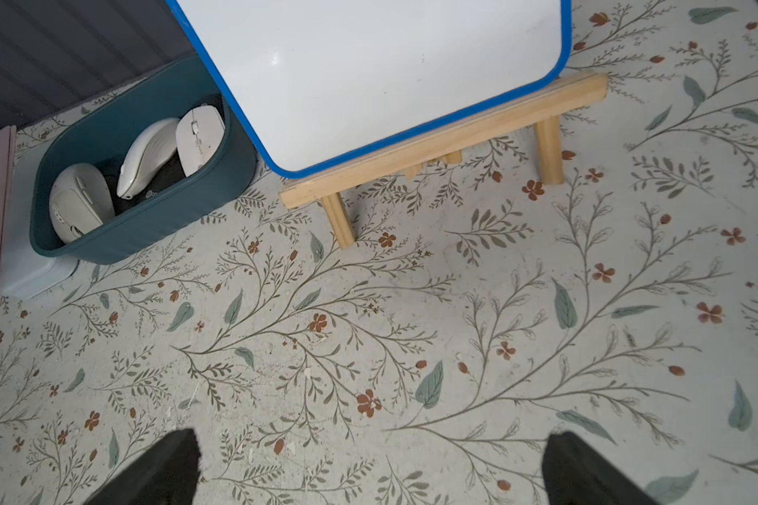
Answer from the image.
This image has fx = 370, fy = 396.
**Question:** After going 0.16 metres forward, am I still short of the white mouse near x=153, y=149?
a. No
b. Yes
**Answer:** b

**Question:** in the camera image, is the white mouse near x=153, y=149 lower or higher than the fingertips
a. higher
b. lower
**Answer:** a

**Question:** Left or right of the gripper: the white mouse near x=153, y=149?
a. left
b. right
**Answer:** a

